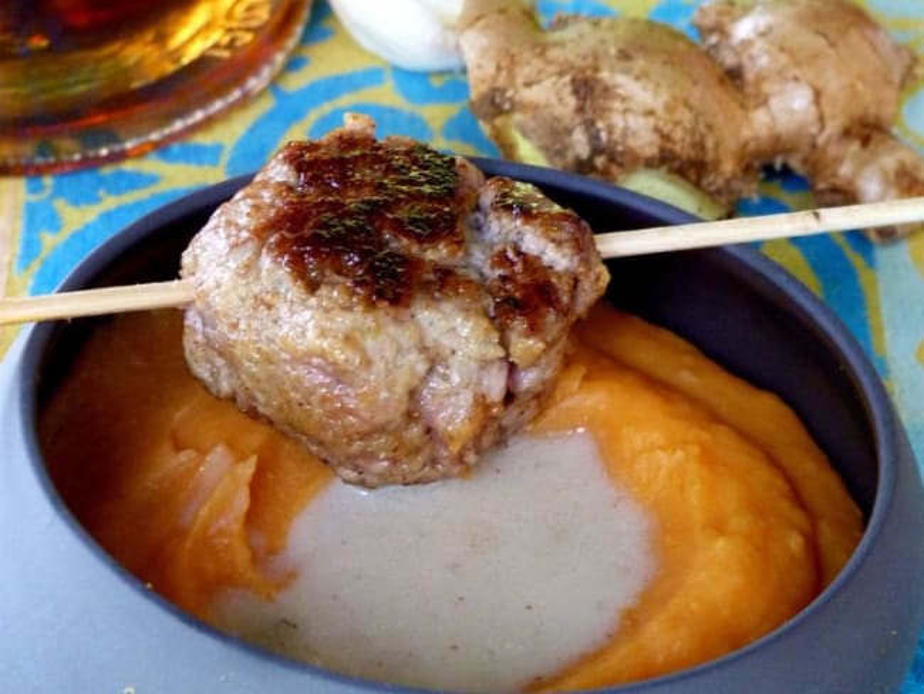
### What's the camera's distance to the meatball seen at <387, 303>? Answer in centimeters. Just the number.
23.4

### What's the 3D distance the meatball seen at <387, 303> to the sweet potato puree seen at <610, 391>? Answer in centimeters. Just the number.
4.1

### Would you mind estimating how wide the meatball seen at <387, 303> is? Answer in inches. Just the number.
2.0

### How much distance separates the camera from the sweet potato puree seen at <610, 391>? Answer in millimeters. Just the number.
260

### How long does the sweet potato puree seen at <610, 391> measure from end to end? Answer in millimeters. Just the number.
109

